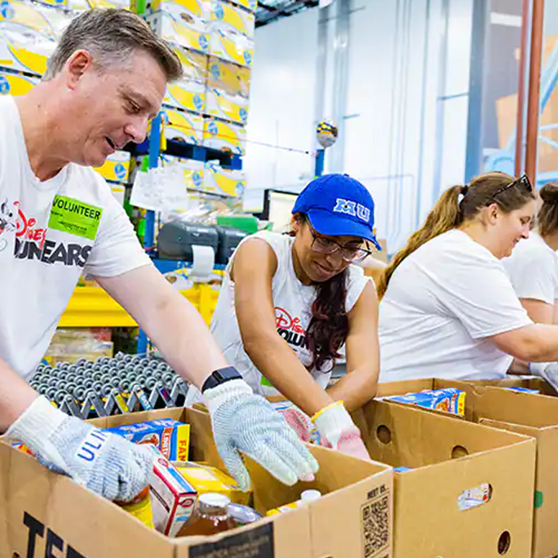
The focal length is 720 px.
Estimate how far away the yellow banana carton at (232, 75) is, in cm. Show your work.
Edge pixels: (207, 71), (250, 83)
True size ≈ 30.4 cm
Apparent size = √((250 - 207)² + (83 - 71)²) = 45 px
Distance from the camera = focal length × true size / apparent size = 720 × 30.4 / 45 = 486.4 cm
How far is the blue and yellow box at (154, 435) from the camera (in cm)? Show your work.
Edge pixels: (104, 428), (188, 456)
True size ≈ 16.2 cm
Apparent size = √((188 - 104)² + (456 - 428)²) = 89 px
Distance from the camera = focal length × true size / apparent size = 720 × 16.2 / 89 = 131.1 cm
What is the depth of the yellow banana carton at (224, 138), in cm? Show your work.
Edge pixels: (203, 130), (245, 141)
True size ≈ 30.1 cm
Apparent size = √((245 - 203)² + (141 - 130)²) = 43 px
Distance from the camera = focal length × true size / apparent size = 720 × 30.1 / 43 = 504.0 cm
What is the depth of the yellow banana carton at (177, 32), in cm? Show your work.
Edge pixels: (146, 19), (209, 43)
True size ≈ 43.1 cm
Apparent size = √((209 - 146)² + (43 - 19)²) = 67 px
Distance from the camera = focal length × true size / apparent size = 720 × 43.1 / 67 = 463.2 cm
